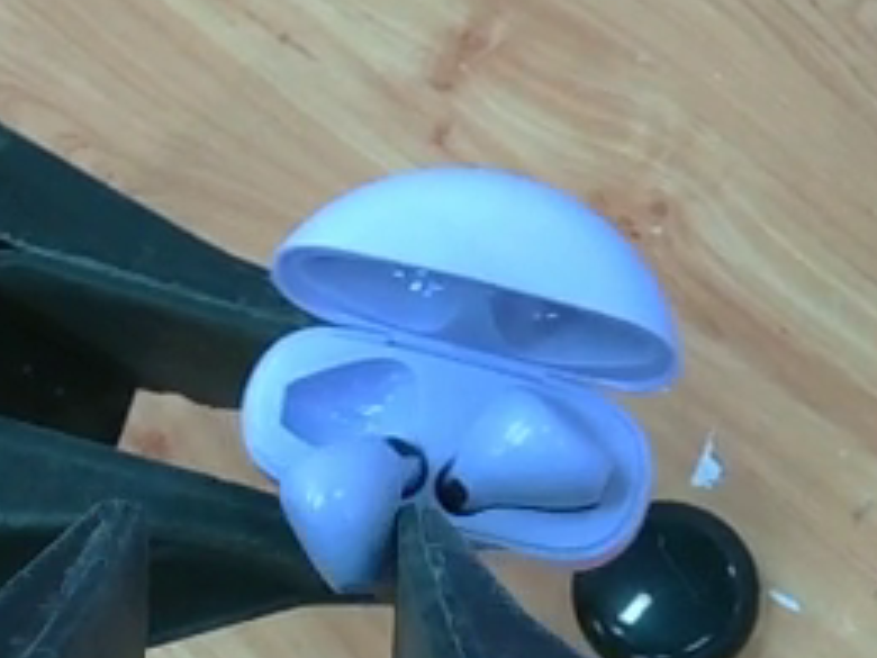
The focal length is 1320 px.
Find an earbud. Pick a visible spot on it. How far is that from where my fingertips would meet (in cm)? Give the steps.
Where the fingertips would meet: at (267, 542), depth ≈ 14.9 cm
Earbud: at (524, 453), depth ≈ 14.4 cm
Forward = object depth − fingertip depth = 14.4 − 14.9 = -0.5 cm
Right of the fingertips ≈ 2.8 cm
Down from the fingertips ≈ -1.0 cm
Straight-line distance = √(forward² + right² + down²) = √((-0.5)² + 2.8² + (-1.0)²) = 3.0 cm
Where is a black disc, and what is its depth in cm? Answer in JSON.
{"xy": [666, 612], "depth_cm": 34.1}
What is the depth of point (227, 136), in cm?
46.7
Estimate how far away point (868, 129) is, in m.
0.40
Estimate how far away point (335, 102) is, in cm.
45.8
